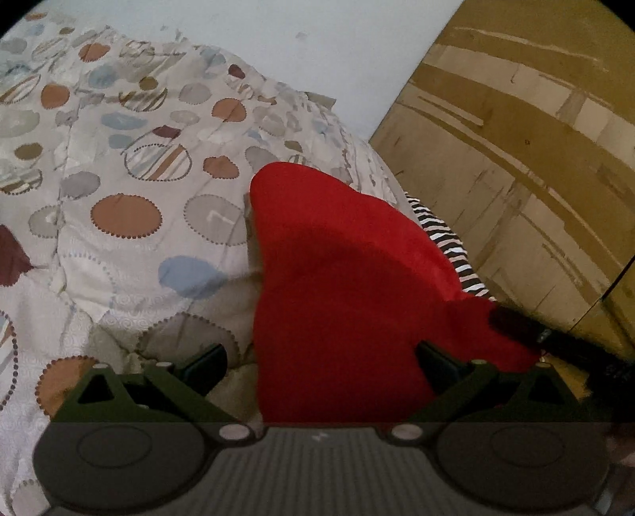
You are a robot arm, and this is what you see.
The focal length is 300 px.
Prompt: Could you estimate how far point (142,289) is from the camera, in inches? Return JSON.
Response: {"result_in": 6.6}

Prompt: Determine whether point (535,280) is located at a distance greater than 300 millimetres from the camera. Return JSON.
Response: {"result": true}

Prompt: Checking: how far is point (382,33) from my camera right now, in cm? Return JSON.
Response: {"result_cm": 107.2}

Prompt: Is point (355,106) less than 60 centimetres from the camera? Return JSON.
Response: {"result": false}

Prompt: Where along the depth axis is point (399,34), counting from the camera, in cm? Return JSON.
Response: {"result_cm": 108.8}

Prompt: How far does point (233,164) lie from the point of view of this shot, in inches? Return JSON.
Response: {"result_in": 13.4}

